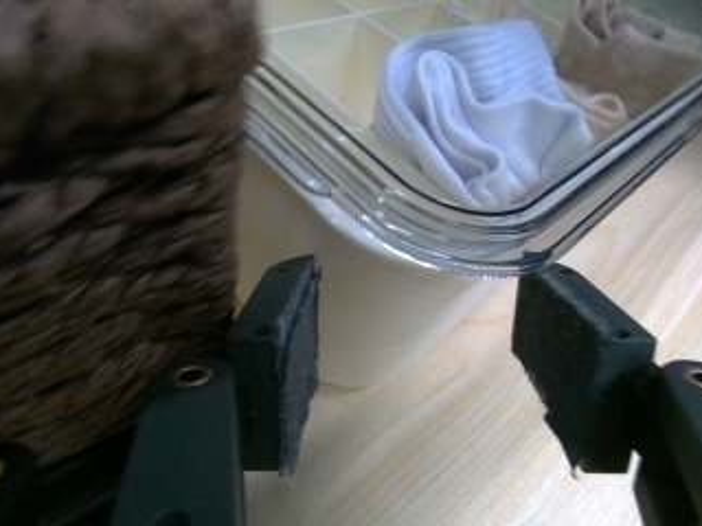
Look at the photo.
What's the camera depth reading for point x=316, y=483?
13.4 centimeters

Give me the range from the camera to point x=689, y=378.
6.3 centimeters

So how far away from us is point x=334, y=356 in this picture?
13.1 centimeters

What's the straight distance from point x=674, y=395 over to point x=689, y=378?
0.5 centimeters

